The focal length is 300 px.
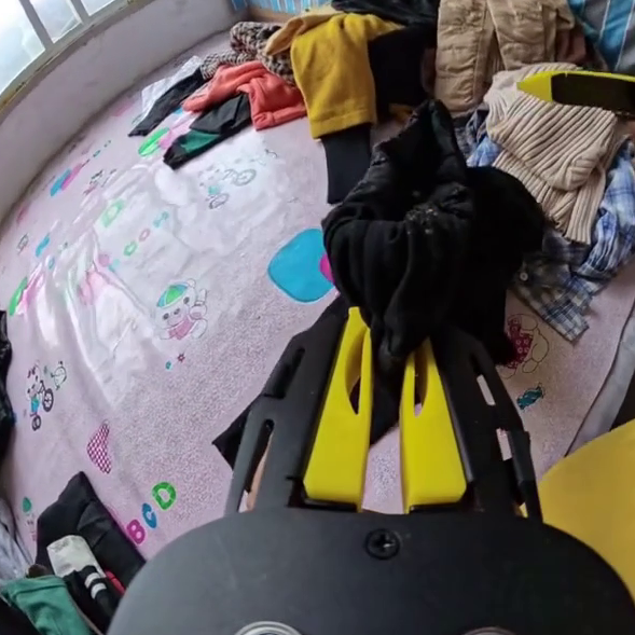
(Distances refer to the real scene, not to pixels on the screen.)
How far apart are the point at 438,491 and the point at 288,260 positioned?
437 mm

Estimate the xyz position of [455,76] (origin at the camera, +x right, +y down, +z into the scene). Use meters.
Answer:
(0.263, -0.510, 0.468)

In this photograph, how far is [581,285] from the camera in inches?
12.94

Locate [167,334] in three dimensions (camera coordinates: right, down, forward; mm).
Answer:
(-247, 28, 474)

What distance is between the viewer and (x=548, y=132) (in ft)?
1.014

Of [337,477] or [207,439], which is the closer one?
[337,477]

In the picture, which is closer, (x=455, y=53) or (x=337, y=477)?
(x=337, y=477)

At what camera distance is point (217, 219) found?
0.548 metres

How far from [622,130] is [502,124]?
0.703 feet

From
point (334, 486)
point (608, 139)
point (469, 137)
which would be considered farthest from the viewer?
point (469, 137)

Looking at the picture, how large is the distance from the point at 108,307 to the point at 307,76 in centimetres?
59.7

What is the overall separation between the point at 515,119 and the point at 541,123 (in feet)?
0.135

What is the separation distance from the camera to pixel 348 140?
20.85 inches

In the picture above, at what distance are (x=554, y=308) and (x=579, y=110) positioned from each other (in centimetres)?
31.9

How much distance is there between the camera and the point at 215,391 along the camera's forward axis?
1.361 ft

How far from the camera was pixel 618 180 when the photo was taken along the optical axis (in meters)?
0.269

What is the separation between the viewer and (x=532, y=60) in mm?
387

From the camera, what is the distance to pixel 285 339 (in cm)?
42.1

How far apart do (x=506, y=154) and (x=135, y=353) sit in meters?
0.694

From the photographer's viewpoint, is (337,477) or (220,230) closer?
(337,477)

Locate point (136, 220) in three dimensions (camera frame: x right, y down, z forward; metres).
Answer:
(-0.426, -0.217, 0.627)

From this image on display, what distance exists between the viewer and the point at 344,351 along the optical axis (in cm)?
10.0

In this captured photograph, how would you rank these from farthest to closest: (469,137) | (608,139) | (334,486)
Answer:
(469,137), (608,139), (334,486)
